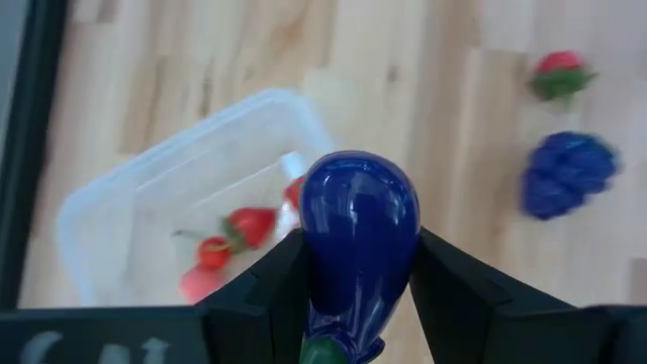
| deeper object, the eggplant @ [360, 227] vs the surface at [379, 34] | surface at [379, 34] |
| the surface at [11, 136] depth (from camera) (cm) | 28.3 |
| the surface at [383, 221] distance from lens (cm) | 8.7 |
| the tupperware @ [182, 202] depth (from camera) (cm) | 28.1 |
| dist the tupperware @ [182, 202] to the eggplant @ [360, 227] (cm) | 23.5 |
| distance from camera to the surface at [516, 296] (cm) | 6.1 |
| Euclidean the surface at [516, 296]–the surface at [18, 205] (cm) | 37.8 |
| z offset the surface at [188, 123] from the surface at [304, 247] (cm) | 19.4 |
